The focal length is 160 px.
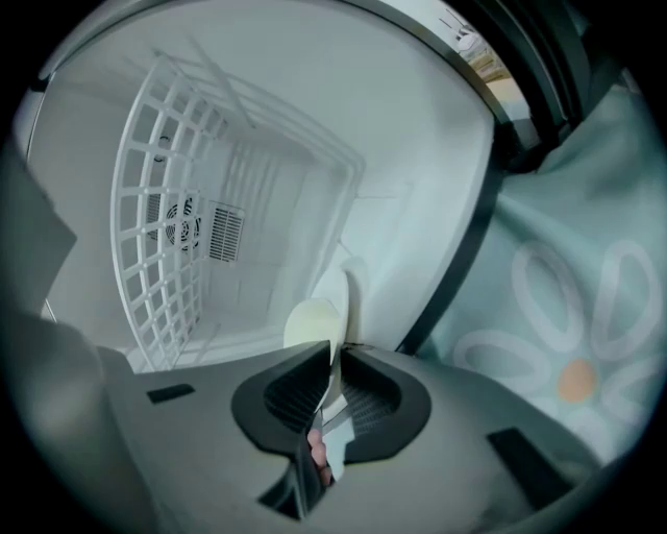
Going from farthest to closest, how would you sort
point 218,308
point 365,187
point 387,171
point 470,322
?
point 218,308
point 365,187
point 387,171
point 470,322

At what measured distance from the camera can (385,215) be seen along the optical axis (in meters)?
0.13

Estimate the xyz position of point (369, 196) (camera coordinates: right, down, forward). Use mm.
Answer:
(39, -76, 164)

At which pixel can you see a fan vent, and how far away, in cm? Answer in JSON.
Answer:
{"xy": [217, 232], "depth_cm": 22.3}

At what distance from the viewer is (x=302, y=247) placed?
258 mm

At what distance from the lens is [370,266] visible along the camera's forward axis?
0.13 m

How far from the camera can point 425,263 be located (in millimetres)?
82

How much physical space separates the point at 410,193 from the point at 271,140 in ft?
0.68

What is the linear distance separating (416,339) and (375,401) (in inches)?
2.63

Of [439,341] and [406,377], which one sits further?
[439,341]

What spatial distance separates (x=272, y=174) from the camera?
0.682 ft

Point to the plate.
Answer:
(342, 298)

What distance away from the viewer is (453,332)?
0.302 feet

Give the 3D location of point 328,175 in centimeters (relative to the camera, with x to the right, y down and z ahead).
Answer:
(-0.9, -13.8, 22.2)

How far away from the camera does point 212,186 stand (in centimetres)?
19.0

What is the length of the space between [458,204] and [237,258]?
29.4 cm

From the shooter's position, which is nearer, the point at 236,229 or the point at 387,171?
the point at 387,171

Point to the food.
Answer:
(310, 321)

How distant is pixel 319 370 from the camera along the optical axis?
0.09 metres

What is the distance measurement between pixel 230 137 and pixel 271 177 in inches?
3.45
